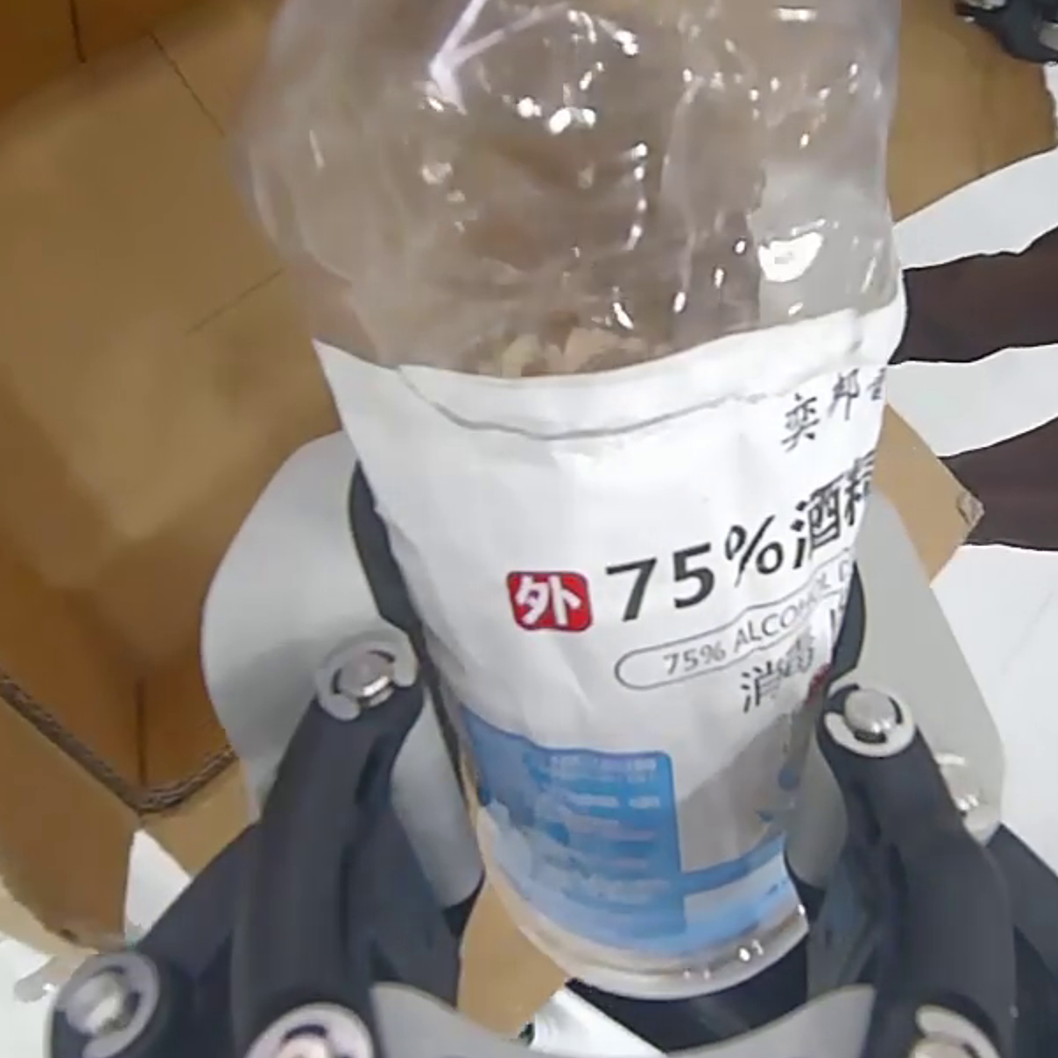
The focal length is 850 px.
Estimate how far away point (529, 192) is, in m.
0.06
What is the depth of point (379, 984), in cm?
6.9
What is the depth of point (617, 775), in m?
0.10
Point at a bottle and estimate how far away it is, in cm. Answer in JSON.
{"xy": [595, 277], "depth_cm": 6.5}
